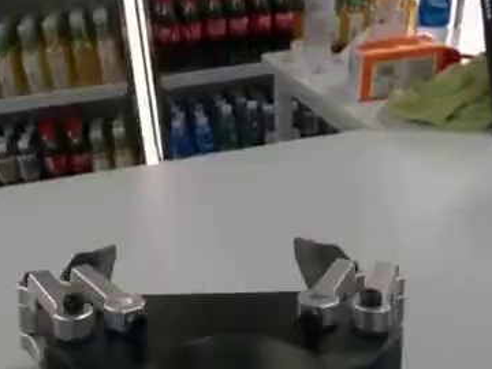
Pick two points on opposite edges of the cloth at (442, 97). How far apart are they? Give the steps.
Actual size ≈ 8.8 cm
Opposite edges: (434, 77), (456, 130)
Apparent size = √((456 − 434)² + (130 − 77)²) = 57 px
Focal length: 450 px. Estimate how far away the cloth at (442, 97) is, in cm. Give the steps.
Depth = focal length × actual size / apparent size = 450 × 8.8 / 57 = 69.5 cm
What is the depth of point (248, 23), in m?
1.345
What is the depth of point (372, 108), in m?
0.788
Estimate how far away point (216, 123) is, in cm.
142.7
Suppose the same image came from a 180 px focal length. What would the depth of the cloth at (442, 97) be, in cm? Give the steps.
Depth = focal length × actual size / apparent size = 180 × 8.8 / 57 = 27.8 cm
